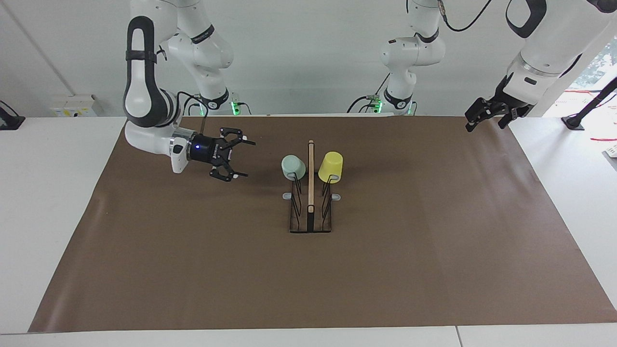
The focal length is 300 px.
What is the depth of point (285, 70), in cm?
177.0
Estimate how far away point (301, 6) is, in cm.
148.3
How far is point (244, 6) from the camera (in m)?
1.47
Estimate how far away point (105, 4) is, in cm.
142.6
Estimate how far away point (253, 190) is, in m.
1.03
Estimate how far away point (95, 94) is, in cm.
184.7
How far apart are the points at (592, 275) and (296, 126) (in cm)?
107.7
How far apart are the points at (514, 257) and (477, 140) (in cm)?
47.5
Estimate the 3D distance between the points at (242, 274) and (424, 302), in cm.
52.2
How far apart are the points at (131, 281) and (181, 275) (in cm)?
14.0
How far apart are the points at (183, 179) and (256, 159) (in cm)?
26.6
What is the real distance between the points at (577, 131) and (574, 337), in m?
0.87
